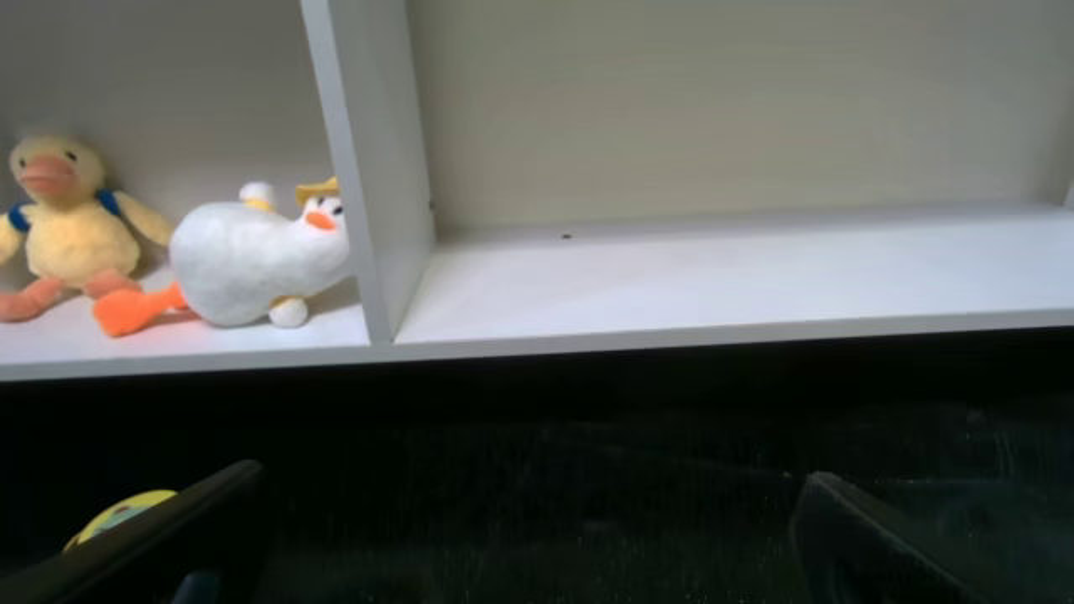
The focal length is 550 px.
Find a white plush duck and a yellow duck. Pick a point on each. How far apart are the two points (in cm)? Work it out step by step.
White plush duck: at (255, 260), depth ≈ 31.4 cm
Yellow duck: at (84, 250), depth ≈ 38.1 cm
Difference across the image ≈ 15.5 cm
Depth difference = 38.1 - 31.4 = 6.7 cm
Distance = √(difference across the image² + depth difference²) = √(15.5² + 6.7²) = 16.9 cm
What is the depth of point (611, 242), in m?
0.425
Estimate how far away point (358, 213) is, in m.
0.283
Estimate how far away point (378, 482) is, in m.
0.343
